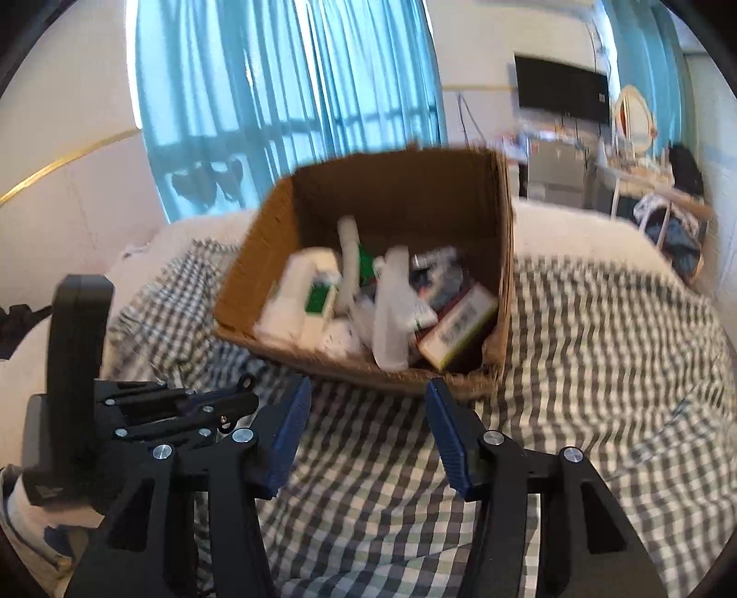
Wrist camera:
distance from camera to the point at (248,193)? 1218 mm
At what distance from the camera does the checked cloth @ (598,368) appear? 218 mm
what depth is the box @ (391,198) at 331 mm
